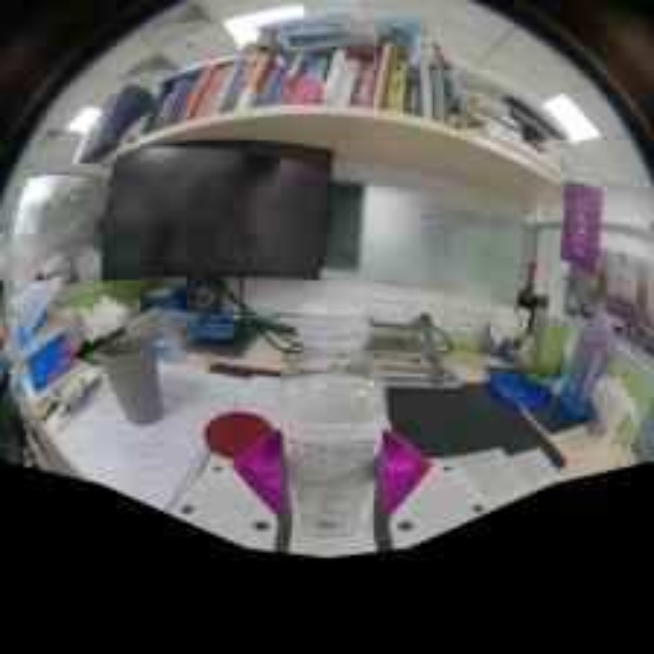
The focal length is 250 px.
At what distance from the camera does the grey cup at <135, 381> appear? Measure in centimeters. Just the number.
22.3
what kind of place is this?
an office cubicle desk
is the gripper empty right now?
No, it's holding a clear plastic bottle.
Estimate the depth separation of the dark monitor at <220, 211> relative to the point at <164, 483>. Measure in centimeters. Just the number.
30.4
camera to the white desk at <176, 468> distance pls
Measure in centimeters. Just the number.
19.8
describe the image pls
A gripper with purple fingers holds a clear bottle over a cluttered office desk with a dark monitor, a grey cup, a red disc, papers and a shelf of books above.
